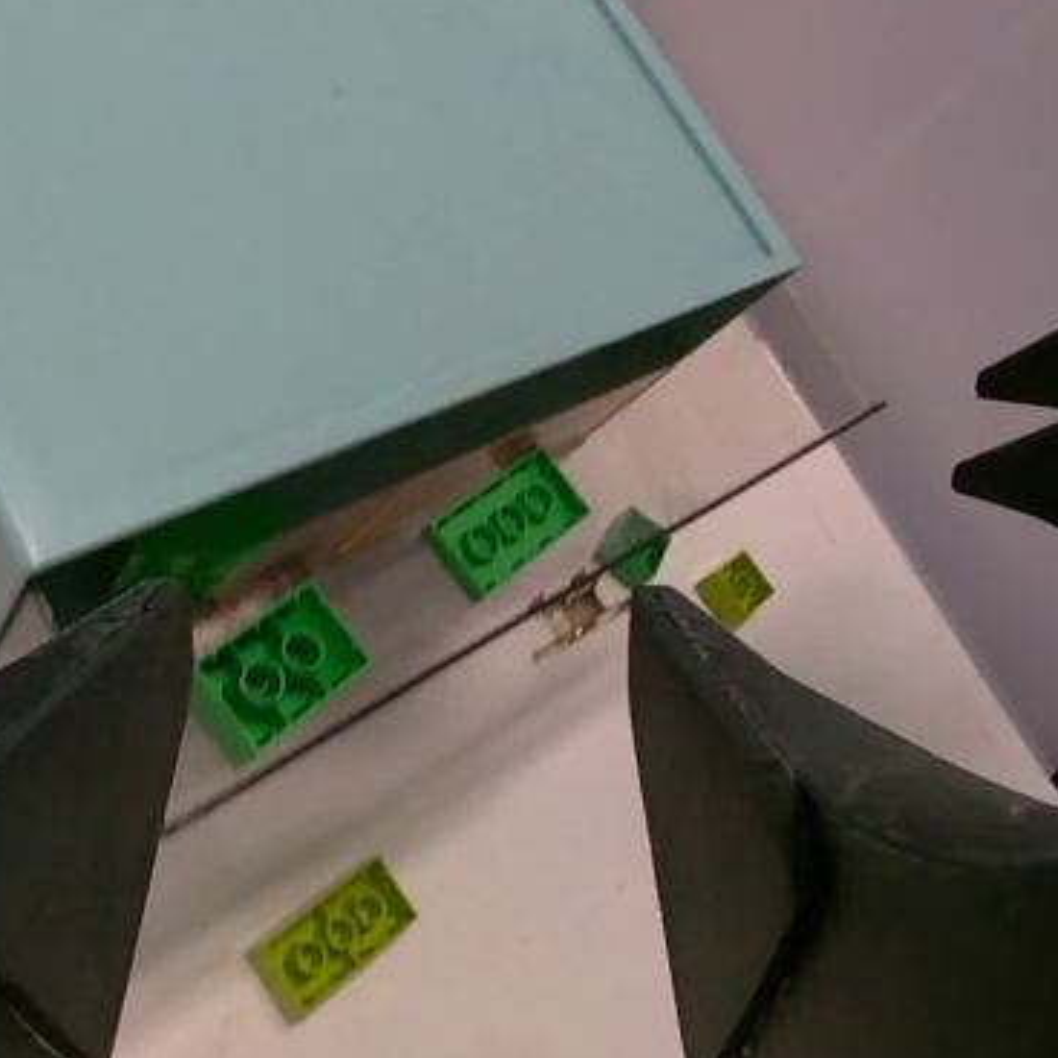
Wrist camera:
* **foreground pick, the green brick at column 508, row 526 vs the small dark green lego at column 289, row 658:** small dark green lego
* **physical length of the small dark green lego at column 289, row 658 (inches):** 2.0
* **the green brick at column 508, row 526 width, estimated (inches):** 1.2
* **the small dark green lego at column 289, row 658 breadth (inches):** 1.3
